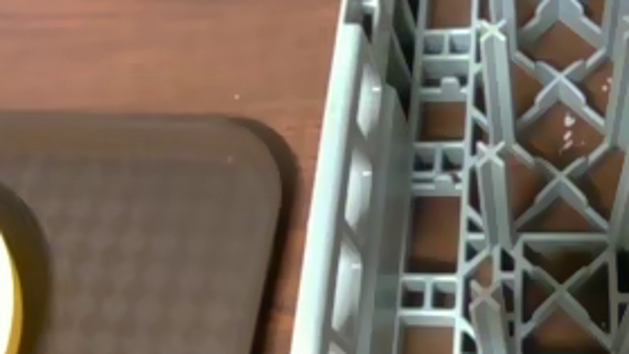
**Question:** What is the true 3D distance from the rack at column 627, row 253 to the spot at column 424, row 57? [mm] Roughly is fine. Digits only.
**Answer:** 141

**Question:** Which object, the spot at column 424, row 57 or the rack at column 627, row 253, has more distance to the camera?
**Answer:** spot at column 424, row 57

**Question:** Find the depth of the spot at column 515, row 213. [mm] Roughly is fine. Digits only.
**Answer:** 322

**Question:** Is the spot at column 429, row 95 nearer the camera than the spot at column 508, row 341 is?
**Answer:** No.

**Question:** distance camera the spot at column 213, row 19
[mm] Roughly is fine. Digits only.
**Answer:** 443

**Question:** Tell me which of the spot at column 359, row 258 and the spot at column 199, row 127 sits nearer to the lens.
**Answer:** spot at column 359, row 258

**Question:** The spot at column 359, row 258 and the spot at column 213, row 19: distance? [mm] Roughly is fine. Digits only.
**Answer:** 221

